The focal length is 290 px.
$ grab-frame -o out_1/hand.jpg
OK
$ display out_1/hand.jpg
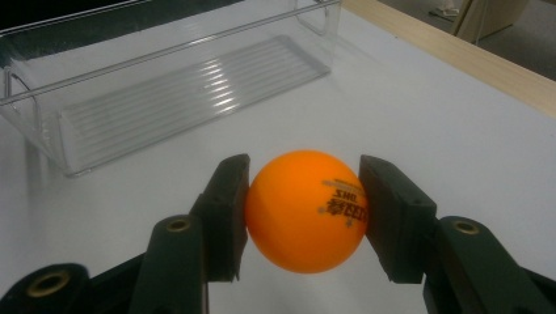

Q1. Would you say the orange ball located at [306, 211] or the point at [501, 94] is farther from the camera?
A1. The point at [501, 94]

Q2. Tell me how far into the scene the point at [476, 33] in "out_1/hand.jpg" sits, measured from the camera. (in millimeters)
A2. Roughly 1506mm

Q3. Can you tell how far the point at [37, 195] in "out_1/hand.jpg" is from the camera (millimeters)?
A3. Roughly 202mm

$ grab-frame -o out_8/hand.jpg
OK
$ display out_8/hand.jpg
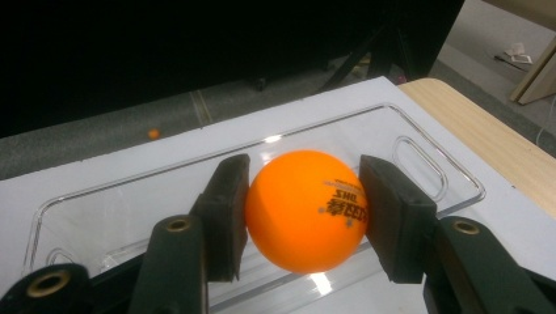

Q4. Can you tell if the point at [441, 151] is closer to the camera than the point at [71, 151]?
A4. Yes

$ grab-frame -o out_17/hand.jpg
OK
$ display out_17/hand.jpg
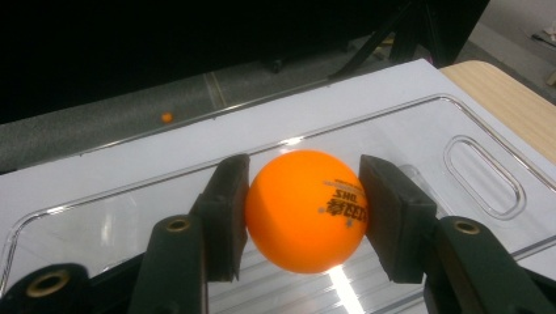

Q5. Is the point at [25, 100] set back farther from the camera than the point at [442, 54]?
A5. No

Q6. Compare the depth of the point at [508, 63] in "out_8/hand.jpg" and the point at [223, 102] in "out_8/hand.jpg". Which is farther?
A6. The point at [508, 63] in "out_8/hand.jpg"

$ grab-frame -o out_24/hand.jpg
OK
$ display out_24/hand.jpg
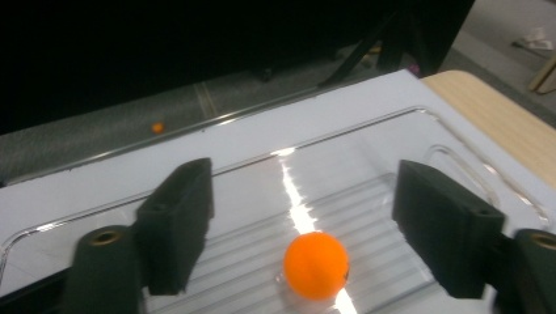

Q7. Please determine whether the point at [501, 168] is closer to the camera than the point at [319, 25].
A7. Yes

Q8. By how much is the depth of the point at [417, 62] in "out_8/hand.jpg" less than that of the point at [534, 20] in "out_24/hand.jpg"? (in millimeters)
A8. 462mm

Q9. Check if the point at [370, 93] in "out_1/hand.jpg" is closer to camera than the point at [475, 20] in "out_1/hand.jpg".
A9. Yes

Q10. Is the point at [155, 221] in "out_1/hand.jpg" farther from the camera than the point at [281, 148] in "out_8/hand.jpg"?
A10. No

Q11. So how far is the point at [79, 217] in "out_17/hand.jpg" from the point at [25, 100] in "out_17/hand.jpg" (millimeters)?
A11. Roughly 1186mm

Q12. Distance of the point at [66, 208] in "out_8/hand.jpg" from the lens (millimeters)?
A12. Roughly 176mm

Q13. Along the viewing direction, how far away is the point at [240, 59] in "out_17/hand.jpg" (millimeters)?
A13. Roughly 1258mm

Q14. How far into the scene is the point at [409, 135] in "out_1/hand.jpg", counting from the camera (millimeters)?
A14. Roughly 231mm

